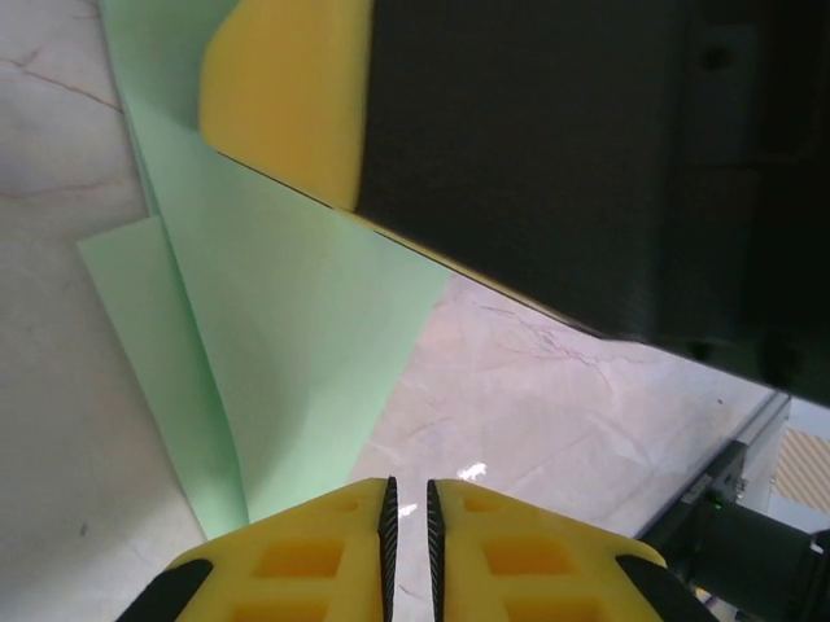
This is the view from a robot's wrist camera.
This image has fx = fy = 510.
the paper near 131,262 horizontal offset from tool tip:
4.6 cm to the left
Image-frame vertical shift to point the fingers at the paper near 131,262:
up
forward gap from the gripper tips along the approach axis to the paper near 131,262:
1.1 cm
